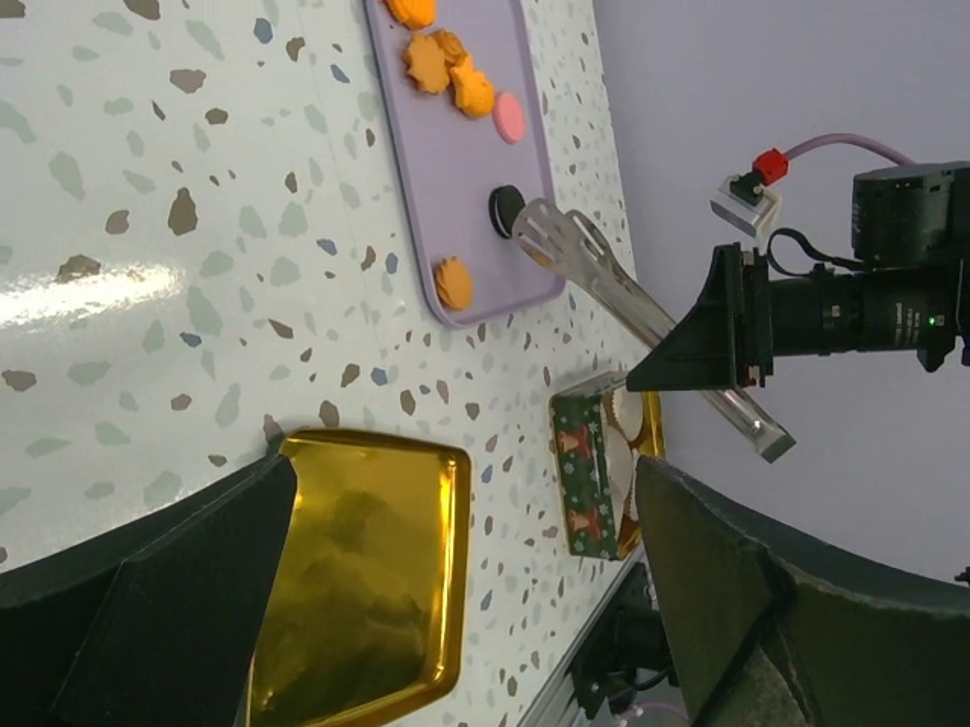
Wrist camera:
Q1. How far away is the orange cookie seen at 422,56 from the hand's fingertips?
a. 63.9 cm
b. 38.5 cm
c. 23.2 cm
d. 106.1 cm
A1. b. 38.5 cm

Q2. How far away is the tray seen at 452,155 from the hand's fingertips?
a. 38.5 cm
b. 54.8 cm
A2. a. 38.5 cm

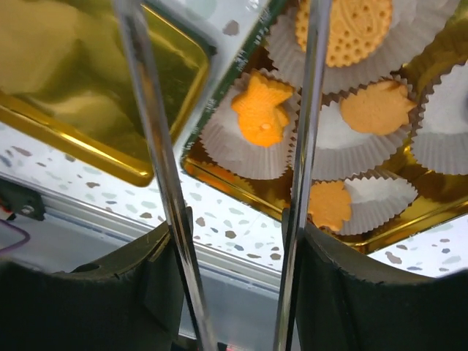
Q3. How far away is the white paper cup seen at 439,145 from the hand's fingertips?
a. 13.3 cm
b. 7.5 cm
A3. a. 13.3 cm

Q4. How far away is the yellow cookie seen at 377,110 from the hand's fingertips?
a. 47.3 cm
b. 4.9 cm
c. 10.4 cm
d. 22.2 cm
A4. c. 10.4 cm

